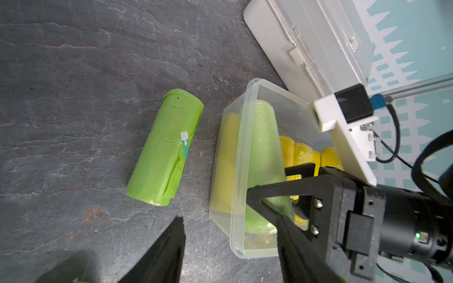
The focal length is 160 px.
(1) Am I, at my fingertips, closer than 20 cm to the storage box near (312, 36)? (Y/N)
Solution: N
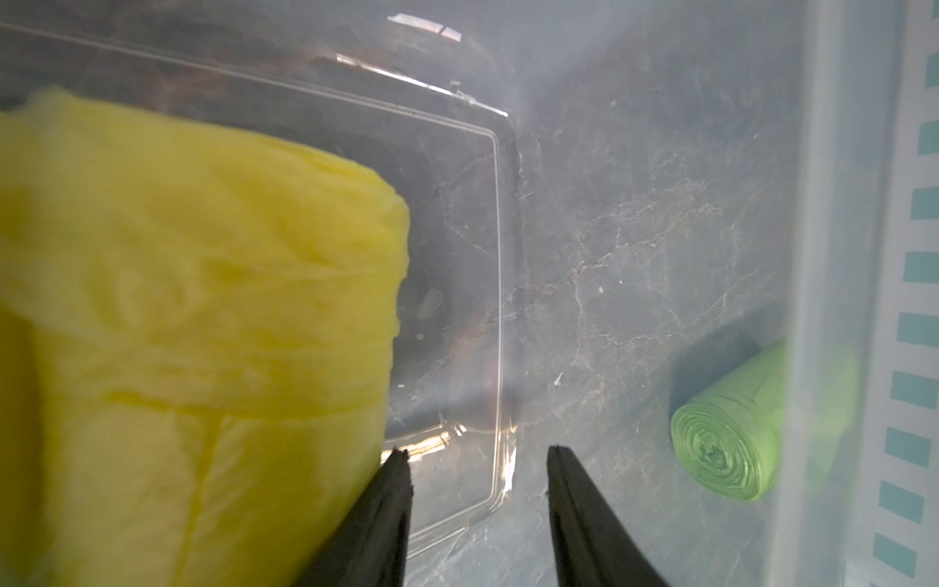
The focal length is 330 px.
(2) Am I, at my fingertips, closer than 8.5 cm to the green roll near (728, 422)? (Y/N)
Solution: N
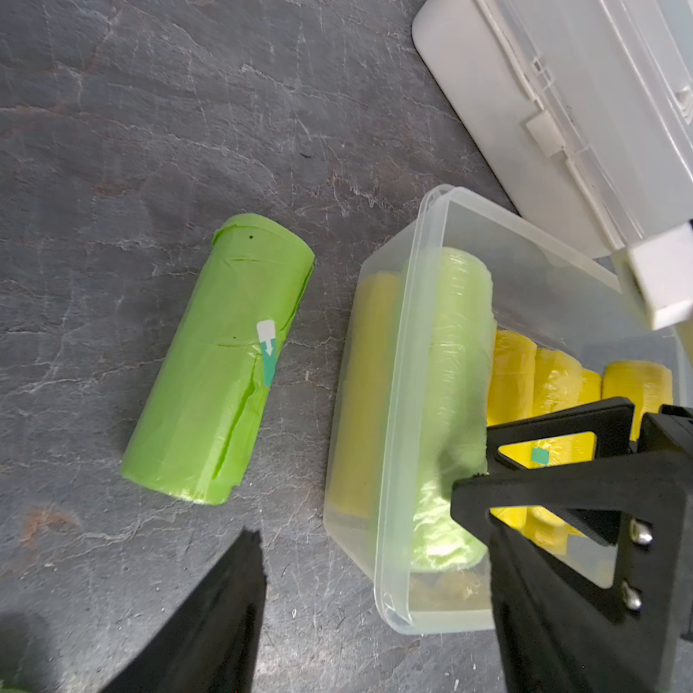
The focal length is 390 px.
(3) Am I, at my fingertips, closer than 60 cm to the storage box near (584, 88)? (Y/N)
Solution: Y
